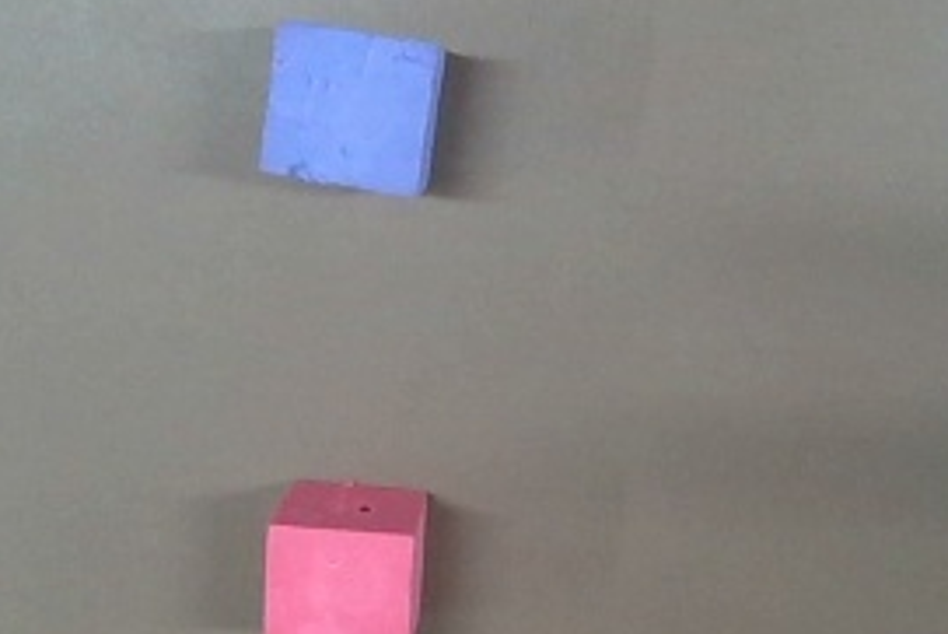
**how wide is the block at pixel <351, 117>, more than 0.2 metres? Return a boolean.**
false

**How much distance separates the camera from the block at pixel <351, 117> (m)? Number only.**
0.518

